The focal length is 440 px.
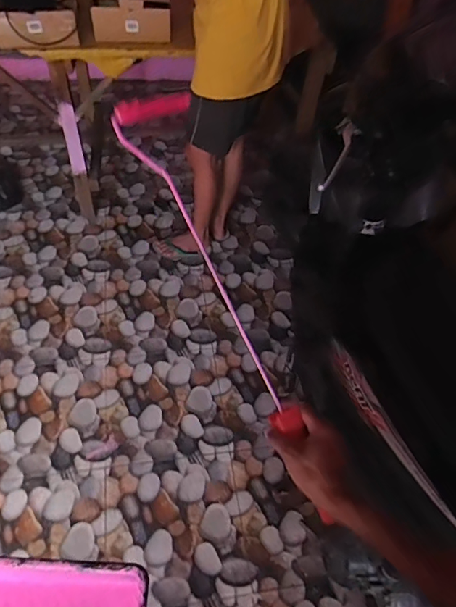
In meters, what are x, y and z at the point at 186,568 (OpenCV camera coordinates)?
(-0.122, 0.772, 1.243)

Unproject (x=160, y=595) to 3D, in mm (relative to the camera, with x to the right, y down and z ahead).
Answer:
(-190, 819, 1193)

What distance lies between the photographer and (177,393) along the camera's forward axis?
1.58 metres

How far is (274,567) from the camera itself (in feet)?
4.13

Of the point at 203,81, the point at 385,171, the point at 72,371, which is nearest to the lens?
the point at 385,171

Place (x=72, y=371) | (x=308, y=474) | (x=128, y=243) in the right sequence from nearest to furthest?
(x=308, y=474) < (x=72, y=371) < (x=128, y=243)

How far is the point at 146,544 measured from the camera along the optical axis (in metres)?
1.28

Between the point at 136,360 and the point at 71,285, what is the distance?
19.19 inches

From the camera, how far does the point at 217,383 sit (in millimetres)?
1638

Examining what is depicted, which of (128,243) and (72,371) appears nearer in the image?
(72,371)

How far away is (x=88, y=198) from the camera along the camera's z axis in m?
2.04

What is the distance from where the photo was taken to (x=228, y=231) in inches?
83.88

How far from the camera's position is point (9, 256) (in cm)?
194.6

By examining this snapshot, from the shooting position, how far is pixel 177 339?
5.672 feet

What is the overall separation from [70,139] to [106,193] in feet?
1.68

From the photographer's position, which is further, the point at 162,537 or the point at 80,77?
the point at 80,77

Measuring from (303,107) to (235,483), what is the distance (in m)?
1.52

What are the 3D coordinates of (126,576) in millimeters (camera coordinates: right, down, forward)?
(-79, 213, 332)

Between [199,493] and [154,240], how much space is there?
116.1cm

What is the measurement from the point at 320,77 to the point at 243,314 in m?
0.98

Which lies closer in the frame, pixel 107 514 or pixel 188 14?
pixel 107 514

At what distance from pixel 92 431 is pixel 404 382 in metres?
1.05

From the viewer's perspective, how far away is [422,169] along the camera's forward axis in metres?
1.23
